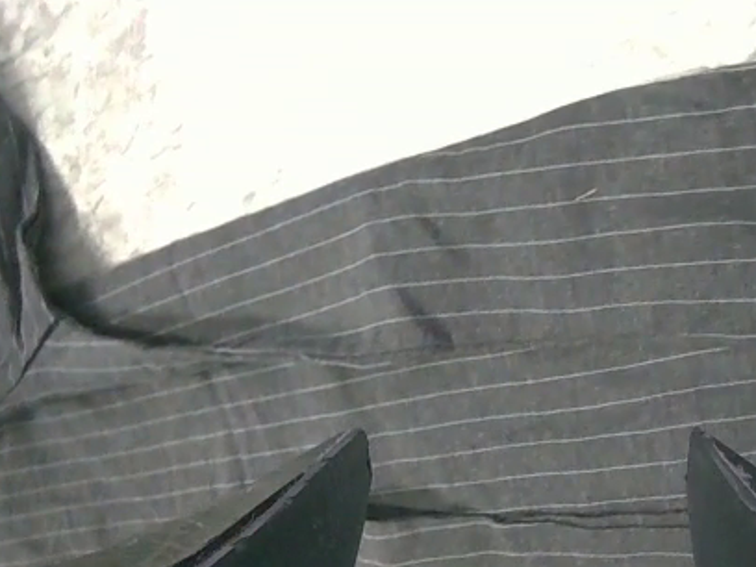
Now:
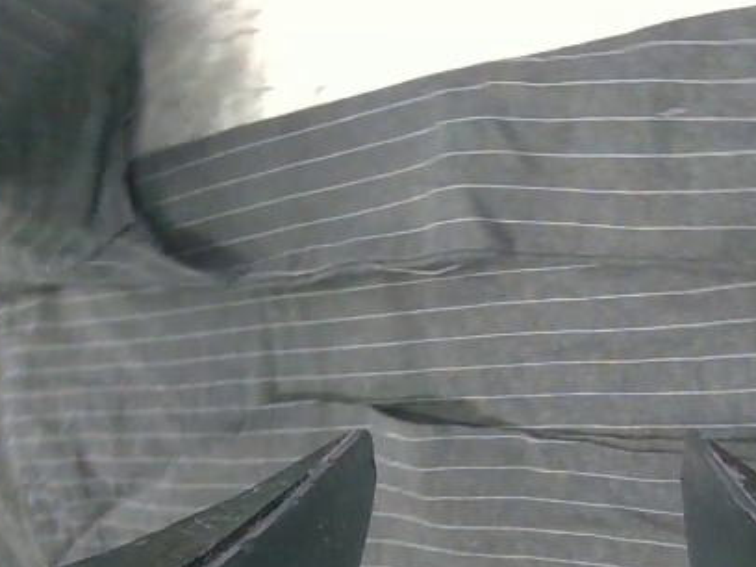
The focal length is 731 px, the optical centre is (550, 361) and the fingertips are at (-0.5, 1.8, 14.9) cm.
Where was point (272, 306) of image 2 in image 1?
[232, 413]
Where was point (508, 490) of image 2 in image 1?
out of view
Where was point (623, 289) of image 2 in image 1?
[564, 370]
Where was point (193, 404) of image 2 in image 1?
[170, 512]
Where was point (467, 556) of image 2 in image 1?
out of view
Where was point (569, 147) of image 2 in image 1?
[491, 237]
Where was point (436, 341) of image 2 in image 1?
[392, 434]
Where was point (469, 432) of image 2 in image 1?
[434, 524]
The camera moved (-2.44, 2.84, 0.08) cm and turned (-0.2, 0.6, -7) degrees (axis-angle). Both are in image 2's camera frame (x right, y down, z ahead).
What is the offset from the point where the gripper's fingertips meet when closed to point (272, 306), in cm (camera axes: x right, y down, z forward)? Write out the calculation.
Match in image 1: (232, 413)
Lens distortion: small
Corrected for the turn = (232, 413) rotated by (0.2, -0.6, 7) degrees = (219, 371)
Shift in y = 371 - 306 = 65 px
Pixels from centre = 371 - 361 = 10 px
Depth = (focal length × move down - pixels from centre × move ahead) / shift = (731 × 2.84 - 10 × 0.08) / 65 = (2076.04 - 0.8) / 65 = 2075.24 / 65 = 31.9 cm
Right of the camera = (x - centre x) × depth / focal length = (272 - 550) × 31.9 / 731 = -12.1 cm
Down from the camera = (y - centre y) × depth / focal length = (306 - 361) × 31.9 / 731 = -2.4 cm
From the fingertips = (right, down, depth) - fingertips = (-12.1, -2.4, 31.9) - (-0.5, 1.8, 14.9) = (-11.6, -4.2, 17.0) cm
Between the fingers? no
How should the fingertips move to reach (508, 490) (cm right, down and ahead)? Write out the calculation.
Match in image 1: out of view, so can't triangulate
Depth ≈ 28.5 cm
Right of the camera = (x - centre x) × depth / focal length = (508 - 550) × 28.5 / 731 = -1.6 cm
Down from the camera = (y - centre y) × depth / focal length = (490 - 361) × 28.5 / 731 = 5.0 cm
From the fingertips = (right, down, depth) - fingertips = (-1.6, 5.0, 28.5) - (-0.5, 1.8, 14.9) = (-1.1, 3.2, 13.6) cm
Between the fingers? no
